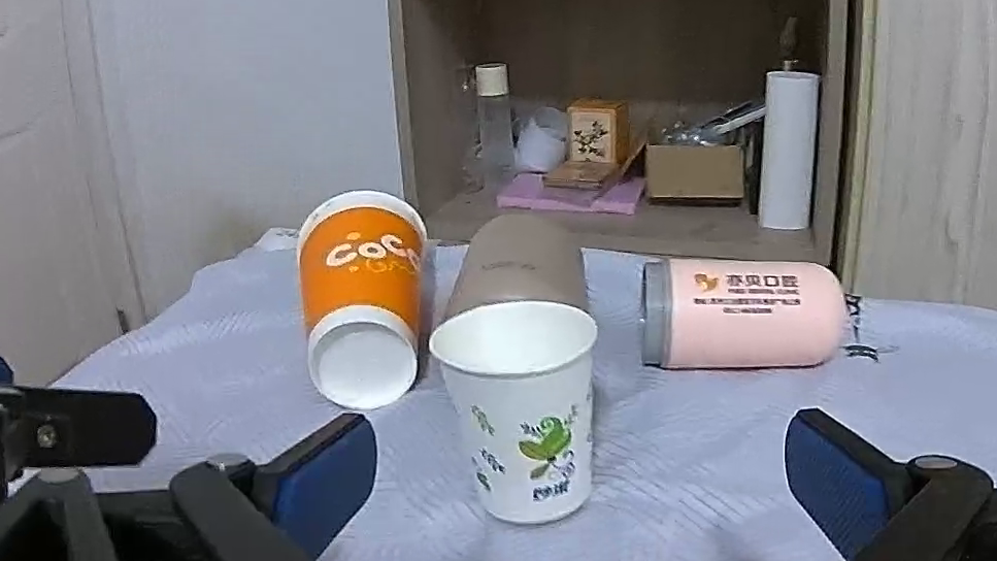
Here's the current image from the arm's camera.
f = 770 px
Suppose the white paper cup at (527, 416) and the pink tumbler trade spots. Would the white paper cup at (527, 416) then be the one farther right in the image?
yes
If the orange paper cup at (365, 295) tows the white paper cup at (527, 416) behind it, which way is the pair heading in the image, left or right?
left
To switch this shot from landscape to portrait, suppose you rotate it a quarter turn to the right, clockwise. Would the pink tumbler then sit above or below the orange paper cup at (365, 295)?
below
